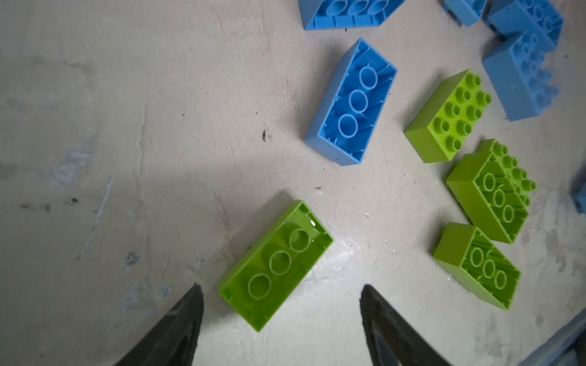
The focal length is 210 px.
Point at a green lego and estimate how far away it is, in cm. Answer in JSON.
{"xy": [259, 284], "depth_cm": 11.5}
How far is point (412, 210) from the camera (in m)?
0.161
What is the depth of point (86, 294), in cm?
10.0
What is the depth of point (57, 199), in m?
0.098
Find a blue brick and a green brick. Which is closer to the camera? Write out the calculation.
Blue brick: at (352, 103), depth ≈ 12.9 cm
Green brick: at (467, 253), depth ≈ 15.1 cm
Depths: 12.9 < 15.1
Answer: blue brick
